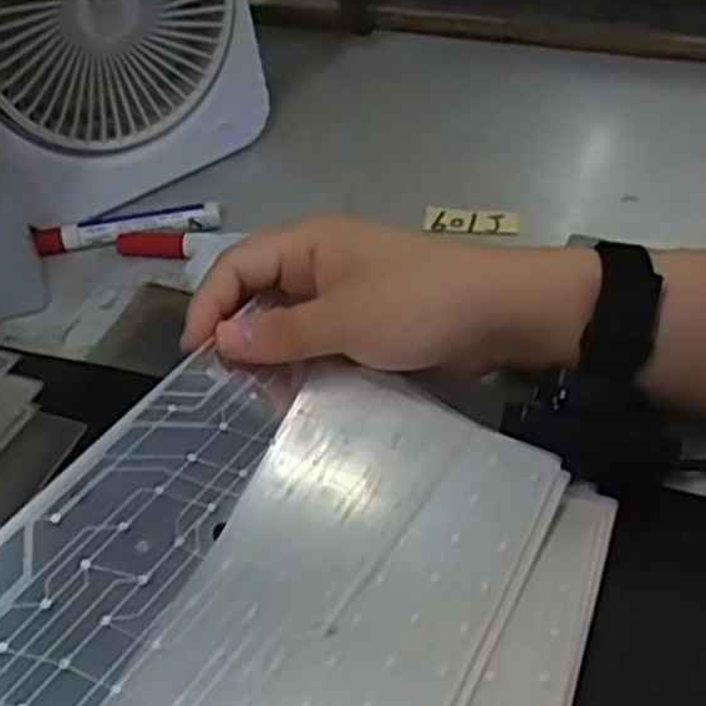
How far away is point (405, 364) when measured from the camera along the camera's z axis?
366mm

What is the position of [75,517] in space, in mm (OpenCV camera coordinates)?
(-101, 60, 320)

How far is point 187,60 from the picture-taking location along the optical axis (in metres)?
0.569

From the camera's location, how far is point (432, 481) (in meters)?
0.363

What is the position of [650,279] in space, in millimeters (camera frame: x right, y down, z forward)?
(120, -29, 359)

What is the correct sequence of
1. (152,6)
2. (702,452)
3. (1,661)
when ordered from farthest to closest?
(152,6), (702,452), (1,661)

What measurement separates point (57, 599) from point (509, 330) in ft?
0.664

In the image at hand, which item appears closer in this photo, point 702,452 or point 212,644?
point 212,644

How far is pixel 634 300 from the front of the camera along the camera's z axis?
0.364 m

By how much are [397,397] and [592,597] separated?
0.364ft

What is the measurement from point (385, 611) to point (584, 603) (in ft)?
0.245

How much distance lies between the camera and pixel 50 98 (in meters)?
0.557

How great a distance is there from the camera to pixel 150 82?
559mm

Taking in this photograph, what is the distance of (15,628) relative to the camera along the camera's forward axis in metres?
0.297

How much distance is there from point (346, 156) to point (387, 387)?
28.5 cm

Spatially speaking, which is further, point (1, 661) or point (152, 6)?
point (152, 6)

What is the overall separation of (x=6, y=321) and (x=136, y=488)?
0.232 meters

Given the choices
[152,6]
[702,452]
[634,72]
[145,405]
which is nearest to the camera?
[145,405]

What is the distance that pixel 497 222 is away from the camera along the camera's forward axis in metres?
0.547

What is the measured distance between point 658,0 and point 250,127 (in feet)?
1.141

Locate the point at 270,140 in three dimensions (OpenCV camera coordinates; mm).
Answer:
(-60, -155, 647)

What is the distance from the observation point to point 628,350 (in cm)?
36.6

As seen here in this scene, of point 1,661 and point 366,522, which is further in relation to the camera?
point 366,522
